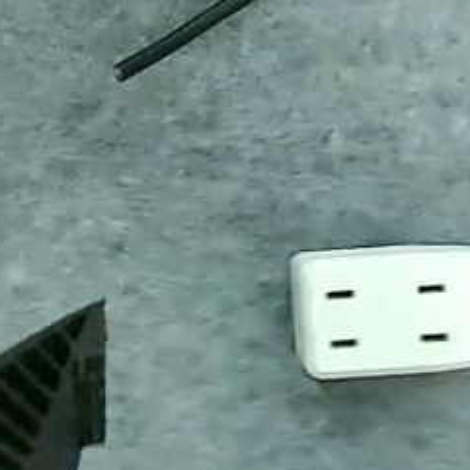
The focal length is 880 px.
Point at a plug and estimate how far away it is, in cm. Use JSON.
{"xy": [381, 309], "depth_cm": 21.0}
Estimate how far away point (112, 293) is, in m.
0.236
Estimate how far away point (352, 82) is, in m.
0.232
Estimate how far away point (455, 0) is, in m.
0.230
